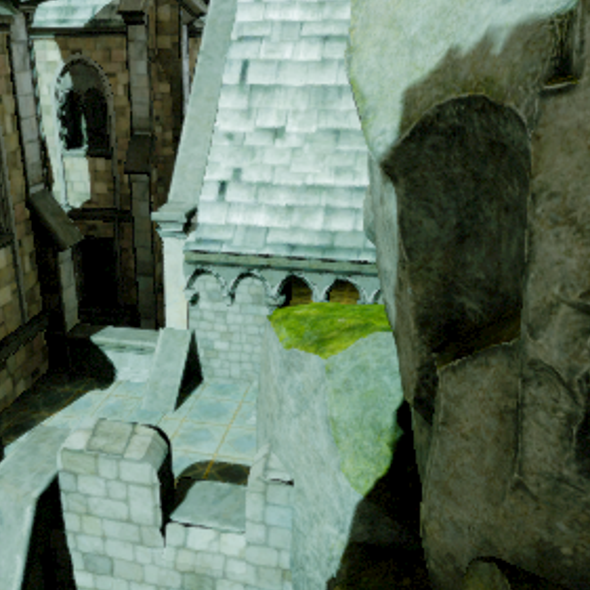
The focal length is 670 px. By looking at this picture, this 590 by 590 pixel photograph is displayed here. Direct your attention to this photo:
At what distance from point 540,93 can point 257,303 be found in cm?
1032

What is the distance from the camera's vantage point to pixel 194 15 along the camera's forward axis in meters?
22.1

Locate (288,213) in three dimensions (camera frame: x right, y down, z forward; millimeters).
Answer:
(-203, -1593, 13739)

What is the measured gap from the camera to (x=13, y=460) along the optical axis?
8.61 metres

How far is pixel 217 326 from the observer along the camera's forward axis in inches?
559

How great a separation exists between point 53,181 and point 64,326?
443 inches

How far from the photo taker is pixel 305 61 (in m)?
15.2

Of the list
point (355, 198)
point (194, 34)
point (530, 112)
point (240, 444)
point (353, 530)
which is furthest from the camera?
point (194, 34)

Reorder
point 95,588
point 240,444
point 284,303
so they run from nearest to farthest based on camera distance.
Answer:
1. point 95,588
2. point 240,444
3. point 284,303

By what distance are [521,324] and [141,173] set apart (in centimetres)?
1992

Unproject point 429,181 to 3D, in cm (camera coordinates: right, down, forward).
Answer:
(93, -79, 508)

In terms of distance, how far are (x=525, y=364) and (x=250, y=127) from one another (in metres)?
11.4

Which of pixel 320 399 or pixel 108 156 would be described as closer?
pixel 320 399

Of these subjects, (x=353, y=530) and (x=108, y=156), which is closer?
(x=353, y=530)

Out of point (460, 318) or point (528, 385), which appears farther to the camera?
point (460, 318)

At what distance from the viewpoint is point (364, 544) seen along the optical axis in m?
6.73

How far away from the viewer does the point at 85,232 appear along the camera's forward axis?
2442 centimetres

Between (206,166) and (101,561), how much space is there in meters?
8.64

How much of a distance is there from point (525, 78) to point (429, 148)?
90cm

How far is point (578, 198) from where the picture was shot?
3761 mm

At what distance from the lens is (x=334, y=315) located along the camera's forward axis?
24.6 ft

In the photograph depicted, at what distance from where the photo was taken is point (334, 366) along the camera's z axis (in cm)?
685

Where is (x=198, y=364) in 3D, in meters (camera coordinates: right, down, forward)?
(-2.18, 1.56, 14.59)
